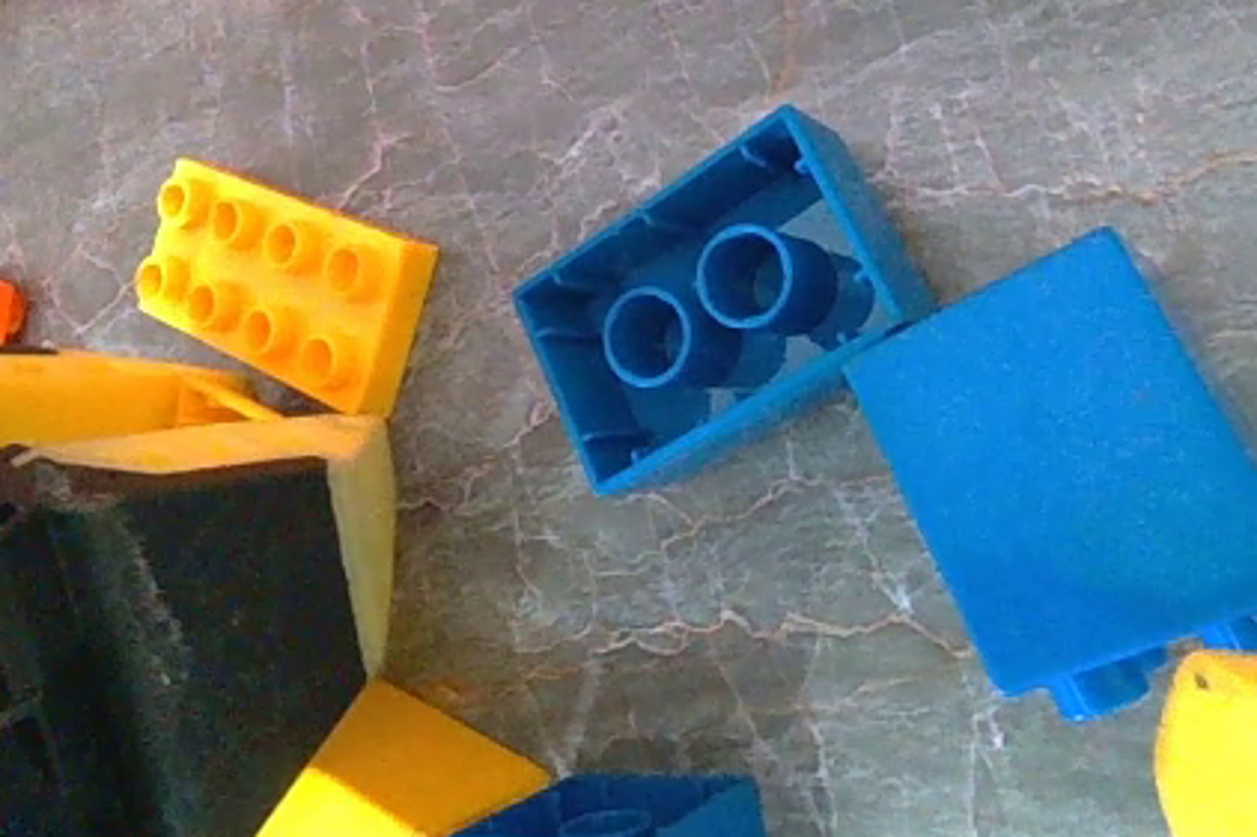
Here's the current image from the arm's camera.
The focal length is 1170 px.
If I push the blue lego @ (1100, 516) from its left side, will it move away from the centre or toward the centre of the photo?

Away from the centre

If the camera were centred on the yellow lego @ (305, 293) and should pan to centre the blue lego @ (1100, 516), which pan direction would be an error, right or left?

Left

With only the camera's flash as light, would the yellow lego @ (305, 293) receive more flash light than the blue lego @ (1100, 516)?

No

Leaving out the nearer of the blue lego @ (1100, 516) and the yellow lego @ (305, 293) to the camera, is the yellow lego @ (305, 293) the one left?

Yes

